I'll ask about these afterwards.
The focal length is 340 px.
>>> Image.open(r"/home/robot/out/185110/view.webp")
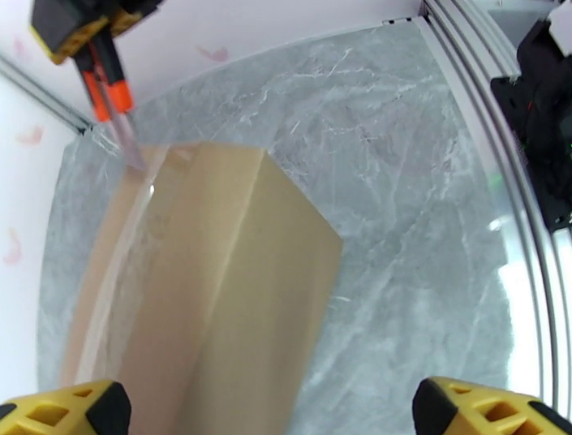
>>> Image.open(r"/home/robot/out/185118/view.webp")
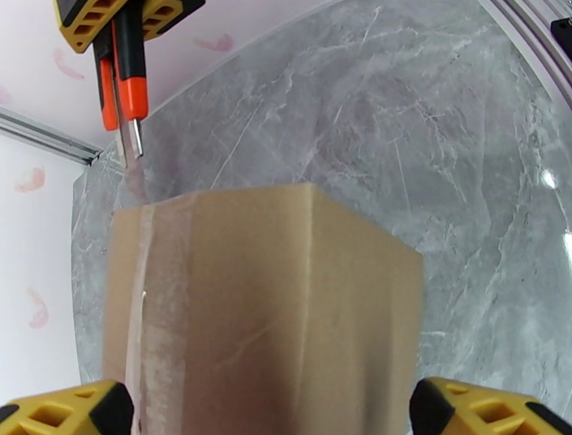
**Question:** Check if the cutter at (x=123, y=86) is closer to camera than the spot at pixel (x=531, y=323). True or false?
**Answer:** True.

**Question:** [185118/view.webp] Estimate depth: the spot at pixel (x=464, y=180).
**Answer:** 9.4 inches or so.

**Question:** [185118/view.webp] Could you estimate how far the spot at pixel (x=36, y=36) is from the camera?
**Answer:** It's roughly 12.8 inches from the lens.

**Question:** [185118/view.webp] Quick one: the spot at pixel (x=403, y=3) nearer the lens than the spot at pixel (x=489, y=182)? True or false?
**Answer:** False.

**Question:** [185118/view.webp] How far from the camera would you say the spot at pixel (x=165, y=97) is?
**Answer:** The spot at pixel (x=165, y=97) sits about 20.8 inches away.

